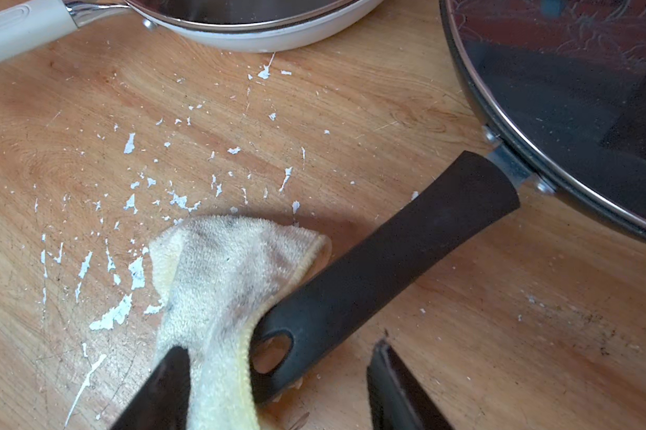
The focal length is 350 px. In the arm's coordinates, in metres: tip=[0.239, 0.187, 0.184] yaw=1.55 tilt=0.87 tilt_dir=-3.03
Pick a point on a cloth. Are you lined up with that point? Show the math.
Cloth: at (226, 264)
Where the gripper would land if lowered vertically: (305, 347)
Gap right in the picture ≈ -0.059 m
Gap up in the picture ≈ 0.043 m
Picture right, in the arm's axes = (cos(yaw), sin(yaw)) = (cos(1.55), sin(1.55)) = (0.021, 1.000)
Picture up, in the arm's axes = (-sin(yaw), cos(yaw)) = (-1.000, 0.021)
Move = gap right × picture right + gap up × picture up = -0.059 × (0.021, 1.000) + 0.043 × (-1.000, 0.021) = (-0.044, -0.058) m
Target = tip + move = (0.239, 0.187) + (-0.044, -0.058) = (0.195, 0.129) m
Distance to move = √((-0.044)² + (-0.058)²) = 0.073 m
Lined up (within 0.02 m)? 0.073 ≥ 0.02, so no
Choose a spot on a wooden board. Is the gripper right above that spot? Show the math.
Wooden board: at (607, 360)
Where the gripper would land if lowered vertically: (305, 347)
Gap right in the picture ≈ 0.179 m
Gap up in the picture ≈ -0.010 m
Picture right, in the arm's axes = (cos(yaw), sin(yaw)) = (cos(1.55), sin(1.55)) = (0.021, 1.000)
Picture up, in the arm's axes = (-sin(yaw), cos(yaw)) = (-1.000, 0.021)
Move = gap right × picture right + gap up × picture up = 0.179 × (0.021, 1.000) + (-0.010) × (-1.000, 0.021) = (0.014, 0.179) m
Target = tip + move = (0.239, 0.187) + (0.014, 0.179) = (0.253, 0.366) m
Distance to move = √(0.014² + 0.179²) = 0.180 m
Lined up (within 0.02 m)? 0.180 ≥ 0.02, so no
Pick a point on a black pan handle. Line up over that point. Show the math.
Black pan handle: at (471, 196)
Where the gripper would land if lowered vertically: (305, 347)
Gap right in the picture ≈ 0.084 m
Gap up in the picture ≈ 0.064 m
Picture right, in the arm's axes = (cos(yaw), sin(yaw)) = (cos(1.55), sin(1.55)) = (0.021, 1.000)
Picture up, in the arm's axes = (-sin(yaw), cos(yaw)) = (-1.000, 0.021)
Move = gap right × picture right + gap up × picture up = 0.084 × (0.021, 1.000) + 0.064 × (-1.000, 0.021) = (-0.062, 0.085) m
Target = tip + move = (0.239, 0.187) + (-0.062, 0.085) = (0.177, 0.272) m
Distance to move = √((-0.062)² + 0.085²) = 0.105 m
Lined up already (within 0.02 m)? 0.105 ≥ 0.02, so no
